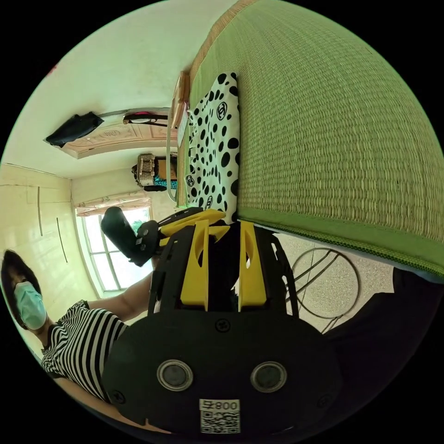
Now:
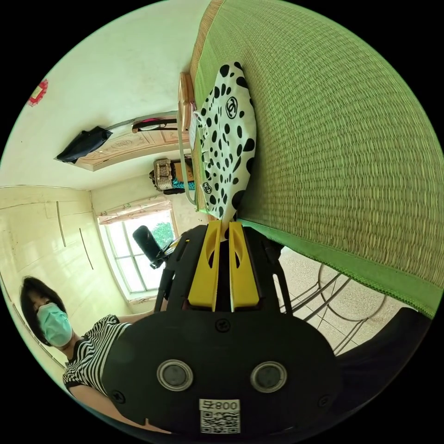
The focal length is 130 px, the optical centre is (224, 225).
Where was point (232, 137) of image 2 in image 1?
[218, 135]
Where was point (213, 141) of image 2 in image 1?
[201, 138]
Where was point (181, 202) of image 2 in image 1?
[161, 201]
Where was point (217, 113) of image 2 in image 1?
[208, 114]
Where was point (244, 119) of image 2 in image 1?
[231, 121]
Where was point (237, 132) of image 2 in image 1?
[222, 131]
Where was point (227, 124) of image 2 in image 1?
[215, 124]
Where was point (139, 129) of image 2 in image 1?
[130, 121]
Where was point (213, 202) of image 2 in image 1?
[194, 194]
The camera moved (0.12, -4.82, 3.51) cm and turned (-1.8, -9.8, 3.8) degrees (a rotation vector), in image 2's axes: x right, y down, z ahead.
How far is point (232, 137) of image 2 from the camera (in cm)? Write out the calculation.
Match in image 1: (218, 135)
Lens distortion: too large to triangulate
Depth by eye ≈ 24.2 cm
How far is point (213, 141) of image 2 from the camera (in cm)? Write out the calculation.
Match in image 1: (201, 138)
Lens distortion: too large to triangulate
Depth by eye ≈ 35.1 cm
